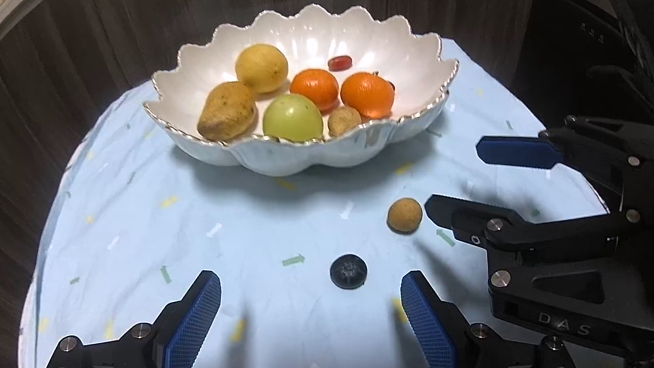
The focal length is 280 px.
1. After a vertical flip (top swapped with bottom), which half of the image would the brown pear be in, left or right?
left
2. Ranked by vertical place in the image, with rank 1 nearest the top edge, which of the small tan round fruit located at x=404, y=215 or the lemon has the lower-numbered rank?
the lemon
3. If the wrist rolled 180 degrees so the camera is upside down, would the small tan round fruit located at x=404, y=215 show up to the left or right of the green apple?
left
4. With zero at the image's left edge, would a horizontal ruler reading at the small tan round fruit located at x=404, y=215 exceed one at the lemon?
yes
